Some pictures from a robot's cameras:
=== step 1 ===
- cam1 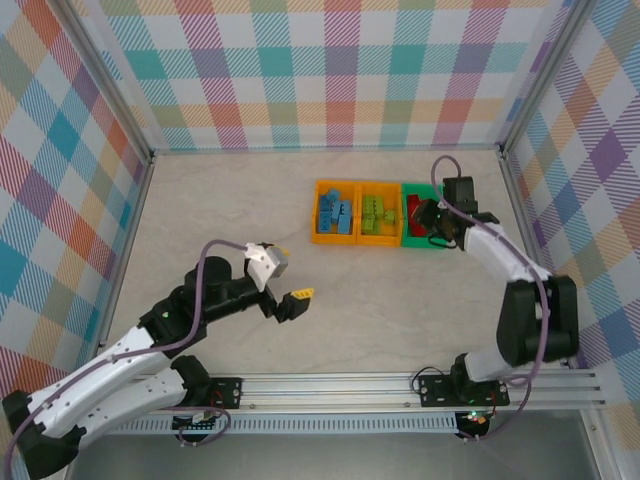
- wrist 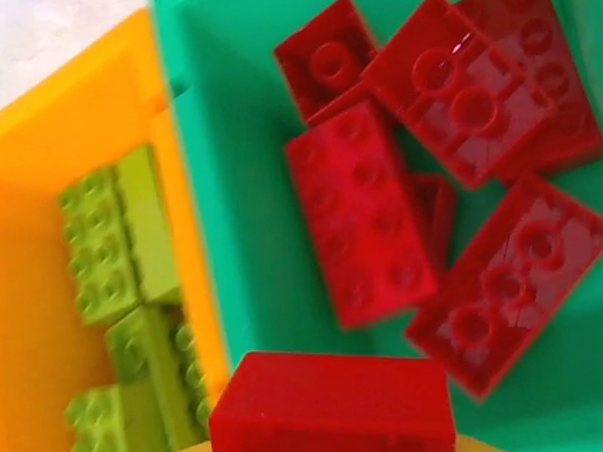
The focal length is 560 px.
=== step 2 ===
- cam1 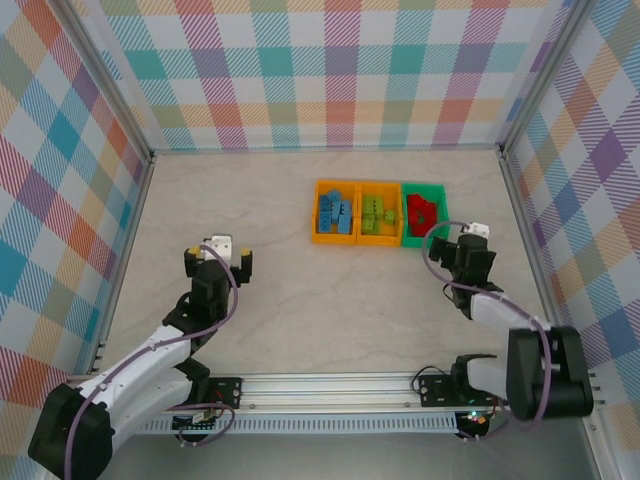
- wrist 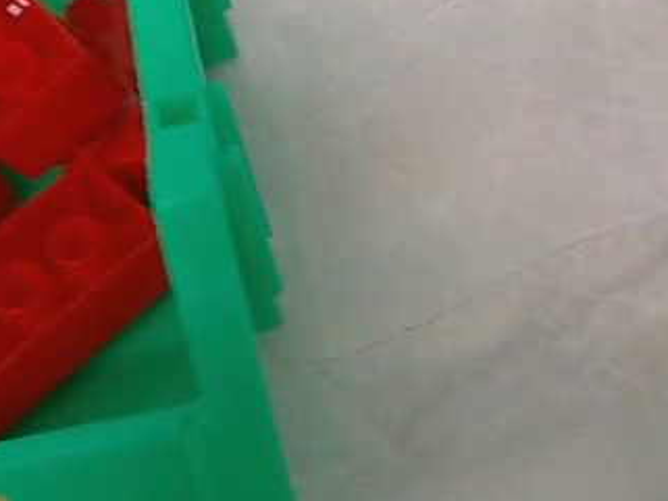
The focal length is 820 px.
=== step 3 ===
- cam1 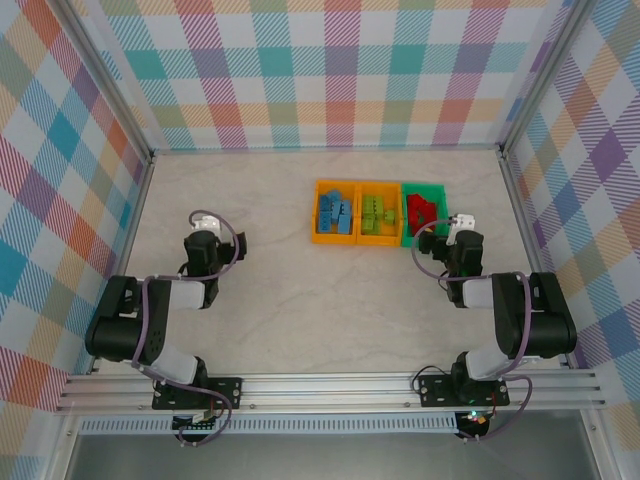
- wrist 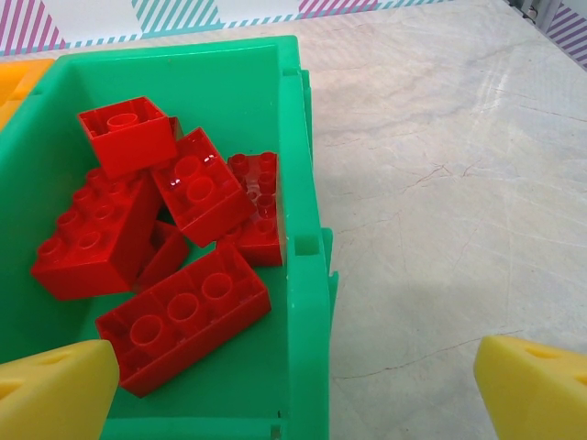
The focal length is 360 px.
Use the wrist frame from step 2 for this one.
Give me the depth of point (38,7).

19.9cm

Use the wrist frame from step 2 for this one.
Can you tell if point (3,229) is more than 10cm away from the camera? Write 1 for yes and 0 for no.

1

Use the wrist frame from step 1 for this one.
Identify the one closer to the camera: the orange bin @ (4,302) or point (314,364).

point (314,364)

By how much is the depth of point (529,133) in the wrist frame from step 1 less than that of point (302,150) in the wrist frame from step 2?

7.8cm

